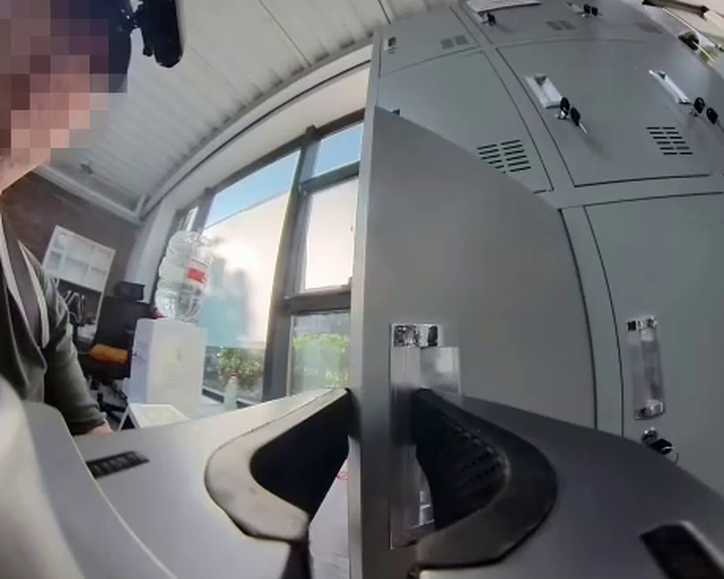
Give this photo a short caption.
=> Gripper at an open locker door
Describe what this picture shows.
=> A gripper with dark, curved fingers is at the edge of an open grey metal locker door, with more lockers on the right and a person, a water dispenser and large windows on the left.
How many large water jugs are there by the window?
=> One
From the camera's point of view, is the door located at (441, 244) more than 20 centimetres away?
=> No.
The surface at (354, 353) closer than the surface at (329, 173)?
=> Yes.
